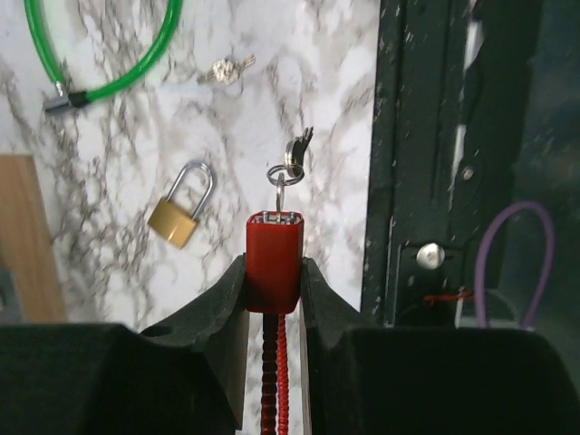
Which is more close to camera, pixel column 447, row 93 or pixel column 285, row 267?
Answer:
That's pixel column 285, row 267.
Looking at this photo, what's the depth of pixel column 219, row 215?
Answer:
Roughly 45 centimeters from the viewpoint.
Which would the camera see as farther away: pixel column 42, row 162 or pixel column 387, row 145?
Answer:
My answer is pixel column 42, row 162.
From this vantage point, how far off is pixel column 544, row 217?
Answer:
38 centimeters.
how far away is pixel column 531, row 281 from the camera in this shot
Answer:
About 40 centimeters from the camera.
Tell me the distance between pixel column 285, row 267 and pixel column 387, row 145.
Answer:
Around 32 centimeters, point to point.
